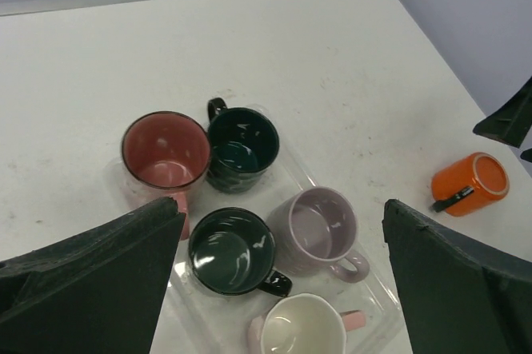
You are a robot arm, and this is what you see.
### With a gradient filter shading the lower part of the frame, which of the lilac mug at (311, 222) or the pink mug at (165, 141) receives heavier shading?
the lilac mug

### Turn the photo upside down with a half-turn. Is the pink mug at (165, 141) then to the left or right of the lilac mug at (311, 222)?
right

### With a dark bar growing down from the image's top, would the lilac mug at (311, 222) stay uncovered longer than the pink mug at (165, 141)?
yes

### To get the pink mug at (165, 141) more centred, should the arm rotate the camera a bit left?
yes

